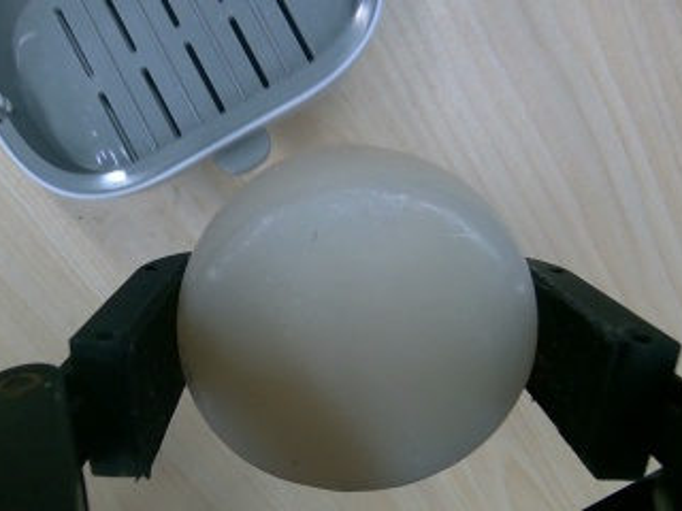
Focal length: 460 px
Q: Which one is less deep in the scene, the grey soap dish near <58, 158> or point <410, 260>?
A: point <410, 260>
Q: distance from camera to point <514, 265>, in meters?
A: roughly 0.080 m
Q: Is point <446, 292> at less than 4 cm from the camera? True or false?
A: false
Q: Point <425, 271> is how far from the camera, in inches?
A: roughly 3.0 in
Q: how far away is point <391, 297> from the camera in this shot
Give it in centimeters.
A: roughly 7.6 cm
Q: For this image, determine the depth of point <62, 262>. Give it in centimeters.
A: roughly 19.7 cm
